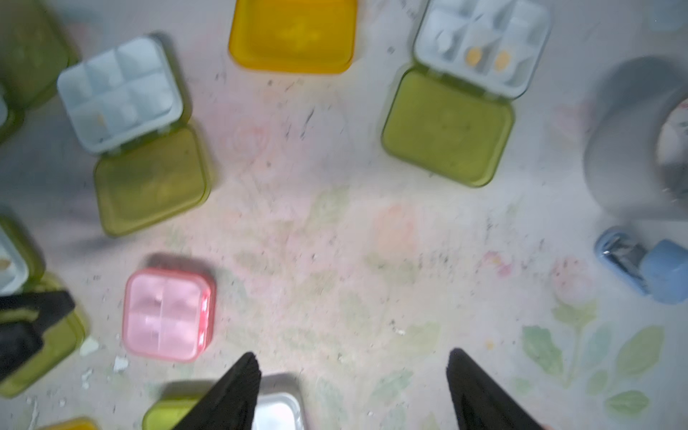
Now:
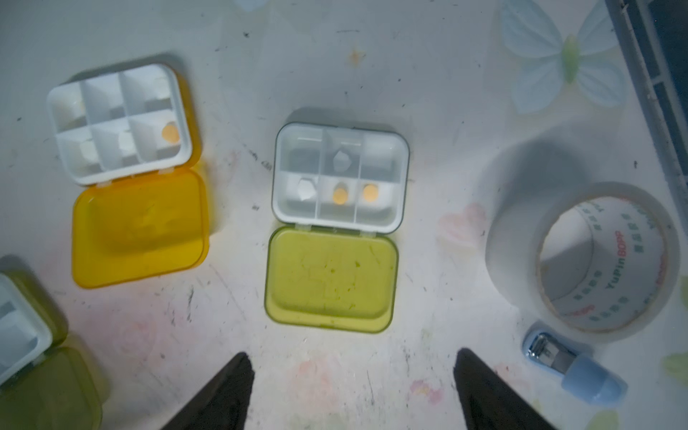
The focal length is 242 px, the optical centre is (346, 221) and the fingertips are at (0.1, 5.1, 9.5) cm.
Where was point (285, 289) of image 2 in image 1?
[397, 132]
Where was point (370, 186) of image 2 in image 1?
[504, 54]
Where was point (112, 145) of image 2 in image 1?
out of view
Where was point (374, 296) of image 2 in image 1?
[475, 160]
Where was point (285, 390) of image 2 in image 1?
[371, 226]
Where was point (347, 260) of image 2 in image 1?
[460, 121]
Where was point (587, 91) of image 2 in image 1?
out of view
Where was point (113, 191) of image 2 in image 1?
out of view
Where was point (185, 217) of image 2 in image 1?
[327, 39]
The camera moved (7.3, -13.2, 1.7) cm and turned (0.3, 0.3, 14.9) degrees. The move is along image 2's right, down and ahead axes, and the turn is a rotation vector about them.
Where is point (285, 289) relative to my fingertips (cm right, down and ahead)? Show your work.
Match in image 1: (397, 132)
Lens distortion: small
Without the rotation = (397, 132) rotated by (-0.3, -0.3, -14.9) degrees = (371, 124)
Disparity in y = 124 - 289 = -165 px
Pixels from centre = 124 - 221 = -97 px
Depth = (focal length * move down - pixels from centre * move ahead) / disparity = (242 * (-13.2) - (-97) * 1.7) / (-165) = (-3194.4 - (-164.9)) / (-165) = -3029.5 / (-165) = 18.4 cm
Right of the camera ~ -4.6 cm
Down from the camera ~ 4.8 cm
From the fingertips = (right, down, depth) - fingertips = (-4.6, 4.8, 18.4) - (0.1, 5.1, 9.5) = (-4.7, -0.3, 8.9) cm
Would the fingertips close on that exact spot? no
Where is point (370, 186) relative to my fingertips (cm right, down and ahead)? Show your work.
Match in image 1: (504, 54)
Lens distortion: small
Without the rotation = (504, 54) rotated by (-0.3, -0.3, -14.9) degrees = (454, 22)
Disparity in y = 22 - 186 = -164 px
Pixels from centre = 22 - 221 = -199 px
Depth = (focal length * move down - pixels from centre * move ahead) / disparity = (242 * (-13.2) - (-199) * 1.7) / (-164) = (-3194.4 - (-338.3)) / (-164) = -2856.1 / (-164) = 17.4 cm
Right of the camera = (x - centre x) * depth / focal length = (370 - 346) * 17.4 / 242 = 1.7 cm
Down from the camera = (y - centre y) * depth / focal length = (186 - 221) * 17.4 / 242 = -2.5 cm
From the fingertips = (right, down, depth) - fingertips = (1.7, -2.5, 17.4) - (0.1, 5.1, 9.5) = (1.6, -7.6, 7.9) cm
Would the fingertips close on that exact spot? no
